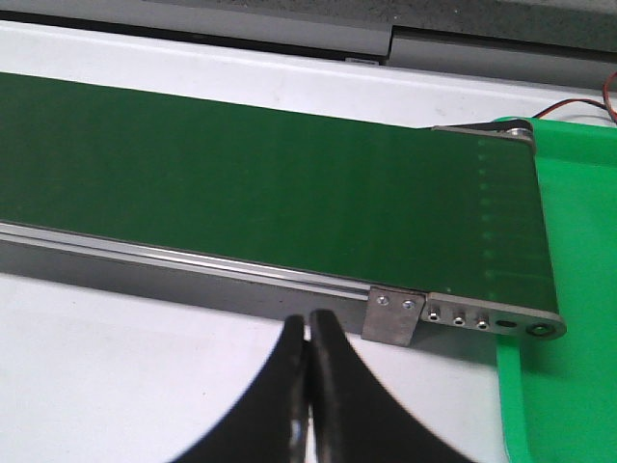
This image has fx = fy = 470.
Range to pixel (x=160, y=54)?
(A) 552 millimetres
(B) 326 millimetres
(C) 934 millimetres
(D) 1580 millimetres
(A)
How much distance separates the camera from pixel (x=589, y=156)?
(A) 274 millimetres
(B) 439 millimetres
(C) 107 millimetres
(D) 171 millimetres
(B)
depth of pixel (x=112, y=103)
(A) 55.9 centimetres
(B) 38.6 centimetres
(B)
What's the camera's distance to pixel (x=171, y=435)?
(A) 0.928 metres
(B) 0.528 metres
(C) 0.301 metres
(C)
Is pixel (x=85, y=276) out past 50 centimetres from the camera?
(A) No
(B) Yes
(A)
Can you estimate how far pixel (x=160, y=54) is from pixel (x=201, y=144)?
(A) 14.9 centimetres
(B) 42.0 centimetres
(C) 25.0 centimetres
(C)
